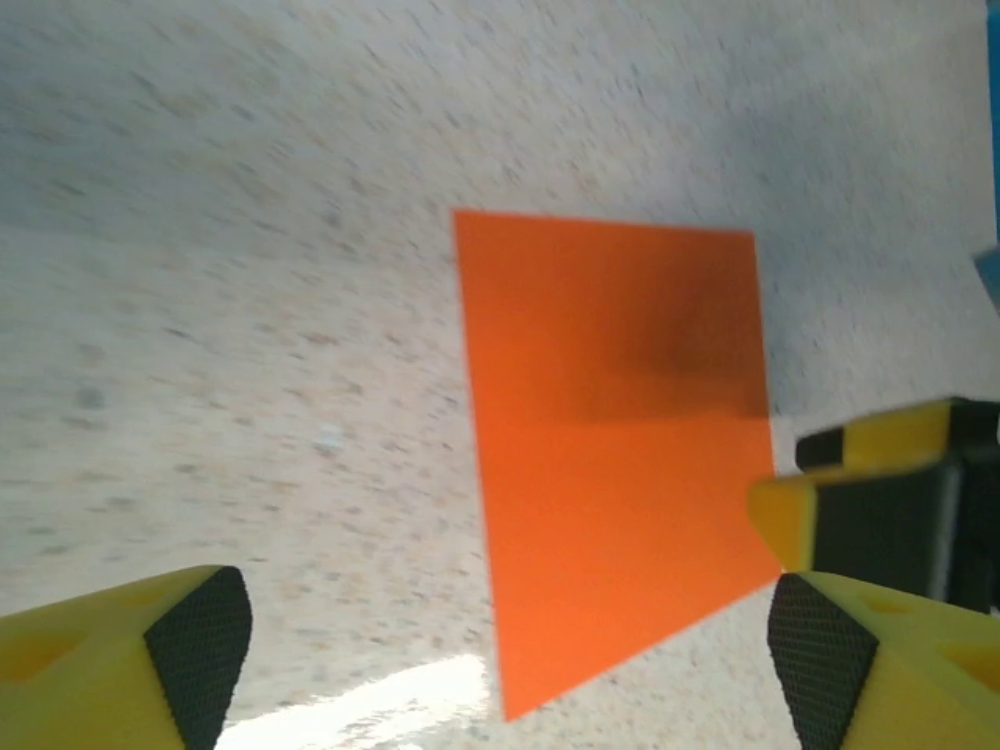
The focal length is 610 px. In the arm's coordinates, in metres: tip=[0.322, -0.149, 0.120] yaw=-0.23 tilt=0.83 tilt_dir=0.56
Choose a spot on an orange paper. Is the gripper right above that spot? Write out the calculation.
Orange paper: at (616, 347)
Where the gripper would land: (286, 513)
Error right in the picture ≈ 0.140 m
Error up in the picture ≈ 0.060 m
Picture right, in the arm's axes = (cos(yaw), sin(yaw)) = (cos(-0.23), sin(-0.23)) = (0.974, -0.228)
Picture up, in the arm's axes = (-sin(yaw), cos(yaw)) = (0.228, 0.974)
Move = error right × picture right + error up × picture up = 0.140 × (0.974, -0.228) + 0.060 × (0.228, 0.974) = (0.150, 0.027) m
Target = tip + move = (0.322, -0.149) + (0.150, 0.027) = (0.472, -0.122) m
Distance to move = √(0.150² + 0.027²) = 0.152 m
Lined up (within 0.02 m)? 0.152 ≥ 0.02, so no
